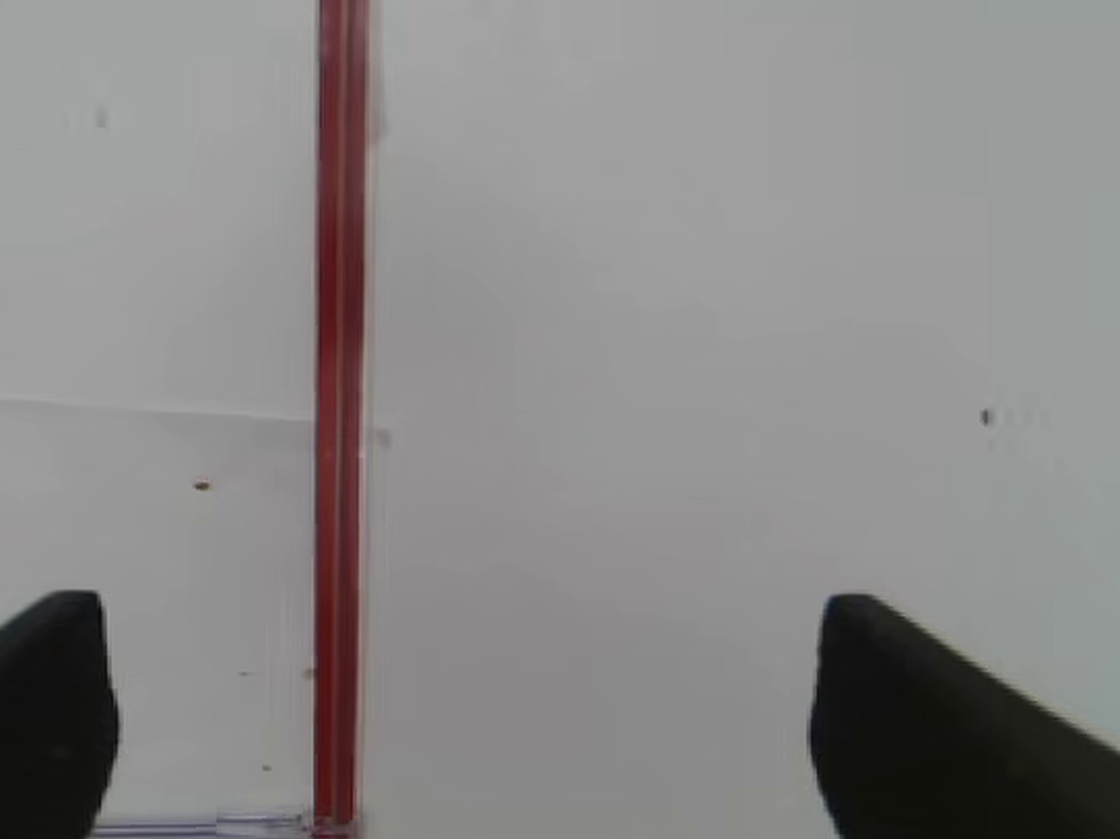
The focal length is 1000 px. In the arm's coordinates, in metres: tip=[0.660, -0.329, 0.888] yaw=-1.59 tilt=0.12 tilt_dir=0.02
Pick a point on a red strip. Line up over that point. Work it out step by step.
Red strip: at (343, 99)
Where the gripper would land: (463, 404)
Offset right in the image ~ -0.026 m
Offset up in the image ~ 0.067 m
Image right, in the arm's axes = (cos(yaw), sin(yaw)) = (cos(-1.59), sin(-1.59)) = (-0.019, -1.000)
Image up, in the arm's axes = (-sin(yaw), cos(yaw)) = (1.000, -0.019)
Move = offset right * image right + offset up * image up = -0.026 * (-0.019, -1.000) + 0.067 * (1.000, -0.019) = (0.067, 0.025) m
New position = tip + move = (0.660, -0.329) + (0.067, 0.025) = (0.727, -0.304) m
Length of the move = sqrt(0.067**2 + 0.025**2) = 0.072 m
Lined up before moving (within 0.02 m)? 0.072 >= 0.02, so no
